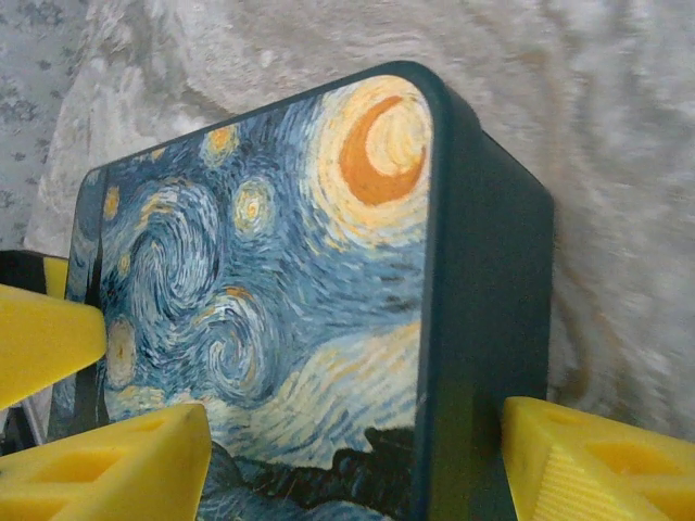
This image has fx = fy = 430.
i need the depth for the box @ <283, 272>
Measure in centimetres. roughly 8.9 cm
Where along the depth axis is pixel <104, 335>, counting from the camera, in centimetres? roughly 12.8 cm
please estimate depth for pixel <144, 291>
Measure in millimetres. roughly 125 mm
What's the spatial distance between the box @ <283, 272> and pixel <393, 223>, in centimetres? roughly 2.8 cm
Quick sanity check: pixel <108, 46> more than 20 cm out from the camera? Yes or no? yes
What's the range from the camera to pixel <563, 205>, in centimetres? roughly 12.7 cm
